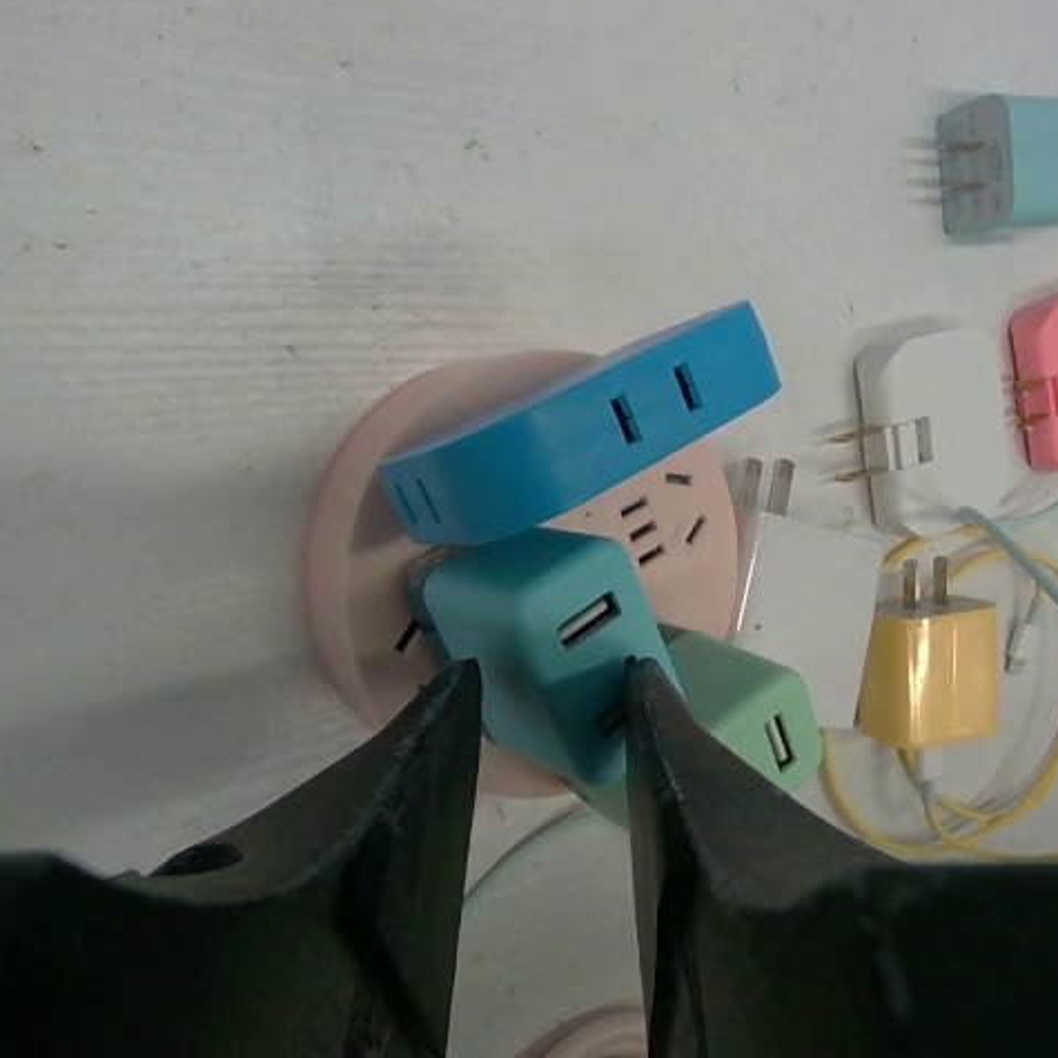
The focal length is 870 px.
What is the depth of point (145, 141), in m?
0.165
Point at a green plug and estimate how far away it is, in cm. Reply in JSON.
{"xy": [753, 713], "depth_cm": 16.3}
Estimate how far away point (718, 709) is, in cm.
16.3
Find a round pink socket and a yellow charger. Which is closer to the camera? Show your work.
Round pink socket: at (353, 546), depth ≈ 17.2 cm
Yellow charger: at (932, 669), depth ≈ 26.5 cm
Compare the depths: 17.2 < 26.5
Closer: round pink socket
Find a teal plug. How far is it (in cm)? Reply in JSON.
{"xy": [542, 613], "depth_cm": 13.6}
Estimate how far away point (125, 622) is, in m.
0.171
